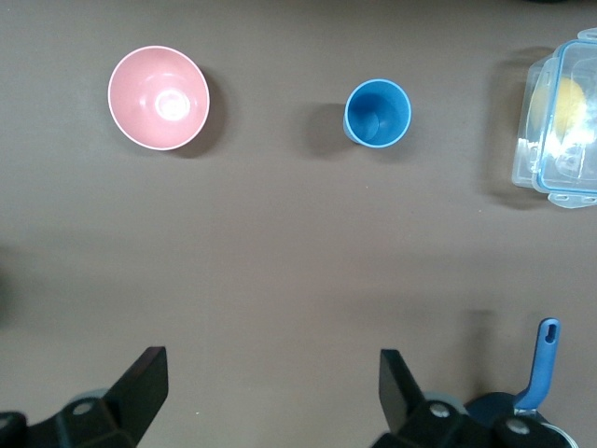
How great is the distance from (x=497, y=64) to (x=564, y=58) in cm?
8.6

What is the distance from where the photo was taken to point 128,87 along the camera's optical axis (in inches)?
19.49

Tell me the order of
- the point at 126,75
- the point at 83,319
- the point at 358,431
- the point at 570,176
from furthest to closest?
the point at 358,431
the point at 83,319
the point at 570,176
the point at 126,75

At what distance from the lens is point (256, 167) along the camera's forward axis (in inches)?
21.78

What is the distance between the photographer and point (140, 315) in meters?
0.581

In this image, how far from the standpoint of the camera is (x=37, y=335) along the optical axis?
57.9 cm

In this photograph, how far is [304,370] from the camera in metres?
0.607

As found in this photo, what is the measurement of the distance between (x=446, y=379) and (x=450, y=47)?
0.542 metres

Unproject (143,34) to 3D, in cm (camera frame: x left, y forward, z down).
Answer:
(22.8, 51.8, -27.7)

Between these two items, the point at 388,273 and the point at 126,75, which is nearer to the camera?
the point at 126,75

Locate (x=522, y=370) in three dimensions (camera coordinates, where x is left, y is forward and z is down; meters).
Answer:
(-0.388, 0.624, 0.253)

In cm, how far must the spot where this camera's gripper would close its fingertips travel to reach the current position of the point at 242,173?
42.1

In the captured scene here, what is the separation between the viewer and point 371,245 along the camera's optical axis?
579 millimetres

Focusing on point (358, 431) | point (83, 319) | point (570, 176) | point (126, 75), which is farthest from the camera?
point (358, 431)

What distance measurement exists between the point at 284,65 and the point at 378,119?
160 millimetres

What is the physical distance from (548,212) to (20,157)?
2.724 ft

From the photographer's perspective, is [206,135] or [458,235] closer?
[206,135]

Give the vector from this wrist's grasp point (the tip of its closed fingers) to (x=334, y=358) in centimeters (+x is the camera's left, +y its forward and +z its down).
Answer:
(-6.7, 44.3, 16.5)

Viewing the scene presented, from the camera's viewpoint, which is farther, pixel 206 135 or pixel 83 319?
pixel 83 319

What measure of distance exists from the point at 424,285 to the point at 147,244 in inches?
17.72

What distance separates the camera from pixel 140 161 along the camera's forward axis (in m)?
0.545

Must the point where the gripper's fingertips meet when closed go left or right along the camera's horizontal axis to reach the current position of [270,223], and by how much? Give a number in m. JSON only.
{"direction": "left", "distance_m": 0.036}

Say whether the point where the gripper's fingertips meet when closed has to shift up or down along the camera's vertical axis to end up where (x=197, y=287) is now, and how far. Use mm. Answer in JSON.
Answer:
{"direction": "down", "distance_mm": 40}

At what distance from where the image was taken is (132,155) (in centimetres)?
54.3

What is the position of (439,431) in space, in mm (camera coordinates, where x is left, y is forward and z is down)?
(-37, 94, 54)

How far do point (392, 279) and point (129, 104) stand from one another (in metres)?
0.476

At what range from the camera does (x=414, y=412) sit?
0.352 feet
